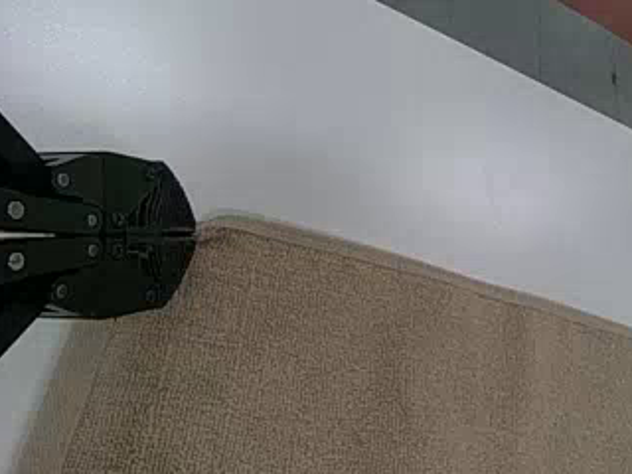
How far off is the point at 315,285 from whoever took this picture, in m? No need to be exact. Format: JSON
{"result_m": 0.22}
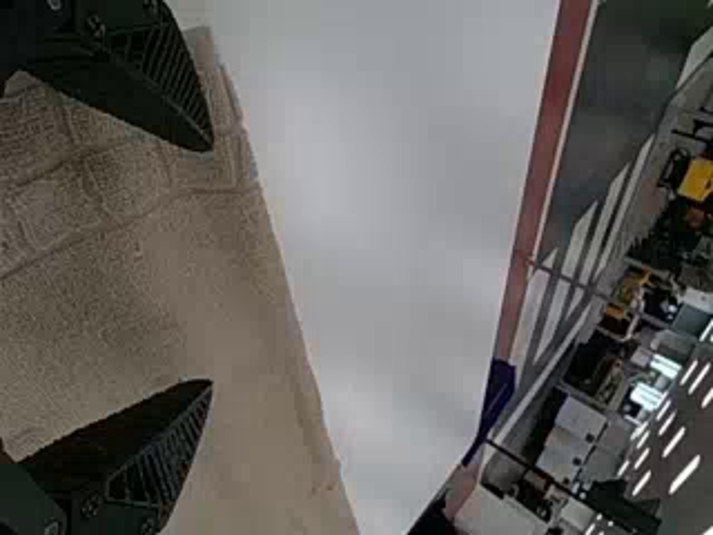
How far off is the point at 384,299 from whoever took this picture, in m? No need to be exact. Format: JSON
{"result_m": 0.43}
